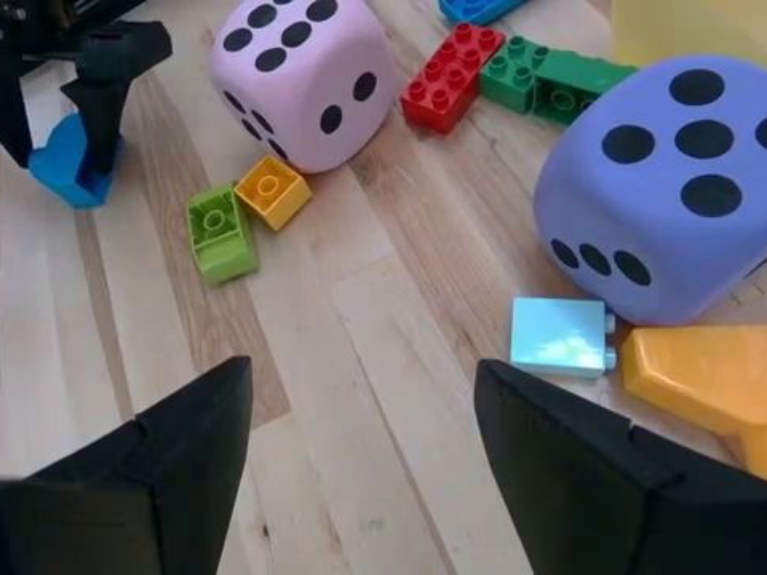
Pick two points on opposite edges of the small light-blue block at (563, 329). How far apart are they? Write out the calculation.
True span ≈ 3.3 cm
Edge pixels: (562, 374), (565, 301)
Span in pixels = √((565 − 562)² + (374 − 301)²) = 73 px
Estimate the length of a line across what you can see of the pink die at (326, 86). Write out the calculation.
True span ≈ 10.5 cm
Edge pixels: (216, 86), (398, 86)
Span in pixels = 398 − 216 = 182 px
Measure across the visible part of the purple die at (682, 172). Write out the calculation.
True span ≈ 8.1 cm
Edge pixels: (615, 88), (758, 266)
Span in pixels = √((758 − 615)² + (266 − 88)²) = 228 px
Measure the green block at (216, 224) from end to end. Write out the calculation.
True span ≈ 5.6 cm
Edge pixels: (206, 192), (234, 277)
Span in pixels = √((234 − 206)² + (277 − 192)²) = 89 px
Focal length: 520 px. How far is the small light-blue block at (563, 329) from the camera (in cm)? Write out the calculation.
Distance from the camera = focal length × true span ÷ span in pixels = 520 × 3.3 ÷ 73 = 23.5 cm
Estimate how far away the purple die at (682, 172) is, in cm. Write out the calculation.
Distance from the camera = focal length × true span ÷ span in pixels = 520 × 8.1 ÷ 228 = 18.5 cm
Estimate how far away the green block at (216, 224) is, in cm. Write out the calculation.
Distance from the camera = focal length × true span ÷ span in pixels = 520 × 5.6 ÷ 89 = 32.7 cm
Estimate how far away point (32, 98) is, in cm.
46.0
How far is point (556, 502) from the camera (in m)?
0.08
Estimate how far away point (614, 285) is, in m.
0.21
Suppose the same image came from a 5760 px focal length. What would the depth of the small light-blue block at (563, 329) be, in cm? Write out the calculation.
Distance from the camera = focal length × true span ÷ span in pixels = 5760 × 3.3 ÷ 73 = 260.4 cm
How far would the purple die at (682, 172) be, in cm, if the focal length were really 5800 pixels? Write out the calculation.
Distance from the camera = focal length × true span ÷ span in pixels = 5800 × 8.1 ÷ 228 = 206.1 cm
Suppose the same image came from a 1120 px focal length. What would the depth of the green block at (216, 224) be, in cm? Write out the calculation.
Distance from the camera = focal length × true span ÷ span in pixels = 1120 × 5.6 ÷ 89 = 70.5 cm
